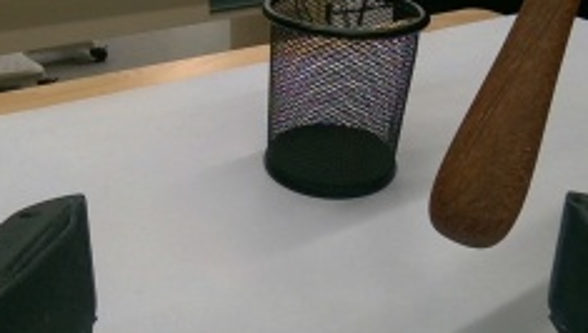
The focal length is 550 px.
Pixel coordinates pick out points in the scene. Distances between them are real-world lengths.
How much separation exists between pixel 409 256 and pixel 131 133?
0.208 metres

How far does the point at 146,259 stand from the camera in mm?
262

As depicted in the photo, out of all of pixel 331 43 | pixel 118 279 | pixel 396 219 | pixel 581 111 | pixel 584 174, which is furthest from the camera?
pixel 581 111

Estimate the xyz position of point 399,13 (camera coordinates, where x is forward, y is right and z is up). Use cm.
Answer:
(32.0, 6.0, 8.8)

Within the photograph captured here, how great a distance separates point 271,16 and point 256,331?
0.518ft

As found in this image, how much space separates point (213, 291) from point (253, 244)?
0.039 metres

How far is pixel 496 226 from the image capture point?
7.42 inches

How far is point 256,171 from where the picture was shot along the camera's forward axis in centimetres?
33.6

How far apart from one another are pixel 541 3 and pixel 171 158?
0.754ft

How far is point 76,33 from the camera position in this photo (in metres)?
1.358

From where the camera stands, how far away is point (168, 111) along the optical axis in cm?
40.5

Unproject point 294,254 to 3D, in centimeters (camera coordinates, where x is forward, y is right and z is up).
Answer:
(27.1, 0.0, -4.4)

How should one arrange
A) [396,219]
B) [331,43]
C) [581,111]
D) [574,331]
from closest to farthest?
[574,331] → [331,43] → [396,219] → [581,111]

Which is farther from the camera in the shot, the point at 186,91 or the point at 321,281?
the point at 186,91

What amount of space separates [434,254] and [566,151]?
0.522 ft

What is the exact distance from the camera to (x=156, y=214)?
29.4cm

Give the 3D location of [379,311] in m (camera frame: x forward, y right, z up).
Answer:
(0.240, 0.037, -0.064)

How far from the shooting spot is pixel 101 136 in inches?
14.49

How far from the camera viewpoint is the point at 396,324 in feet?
0.767

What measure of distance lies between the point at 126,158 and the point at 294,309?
6.49 inches

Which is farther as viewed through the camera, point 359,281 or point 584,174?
point 584,174

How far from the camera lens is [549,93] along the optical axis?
191 millimetres

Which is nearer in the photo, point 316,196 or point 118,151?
point 316,196
